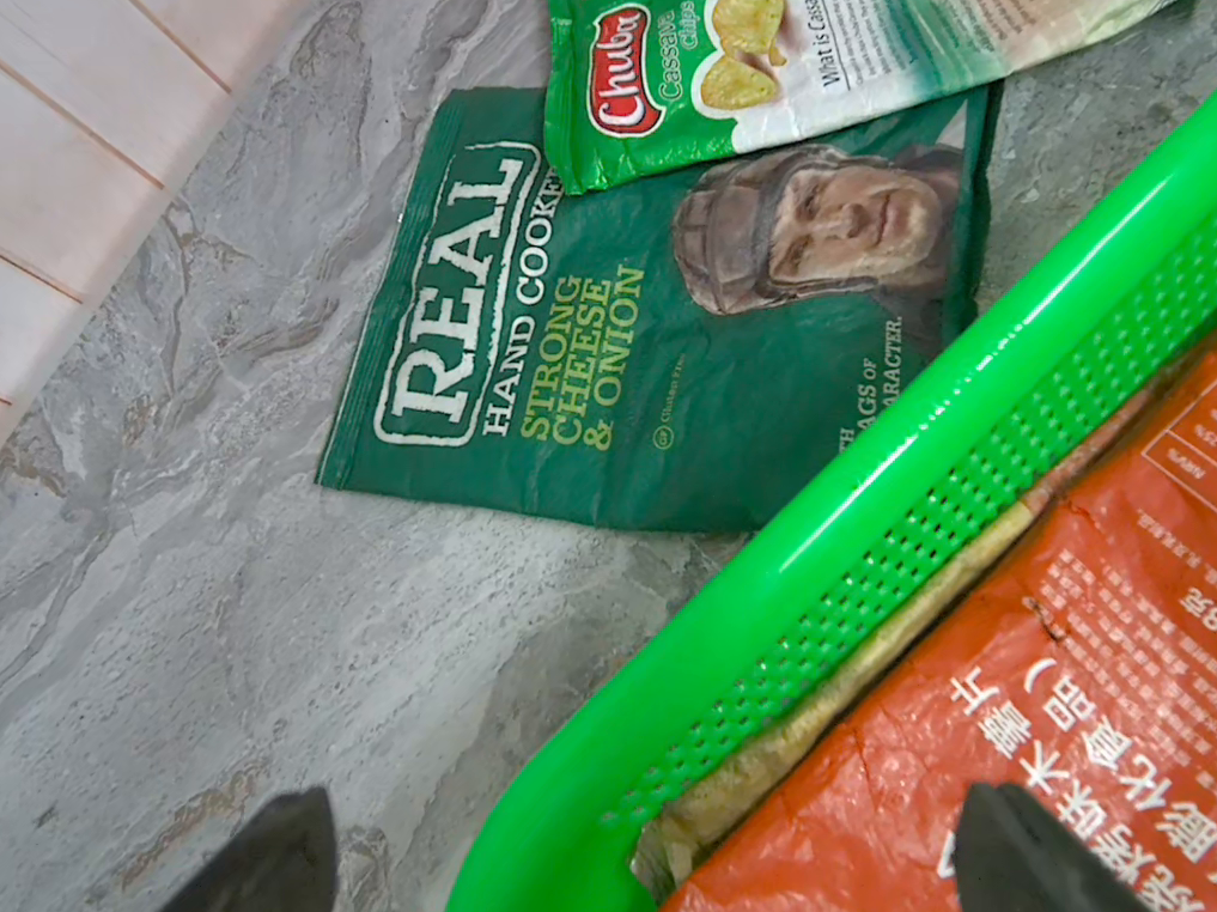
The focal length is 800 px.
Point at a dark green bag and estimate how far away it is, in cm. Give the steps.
Position in the image: (630, 356)
Opposite edges: (657, 176), (658, 527)
Apparent size = sqrt((658 - 657)^2 + (527 - 176)^2) = 351 px
Physical size ≈ 13.8 cm
Depth = focal length * physical size / apparent size = 800 * 13.8 / 351 = 31.5 cm
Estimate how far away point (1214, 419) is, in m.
0.217
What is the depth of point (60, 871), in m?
0.310
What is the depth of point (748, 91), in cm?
33.0
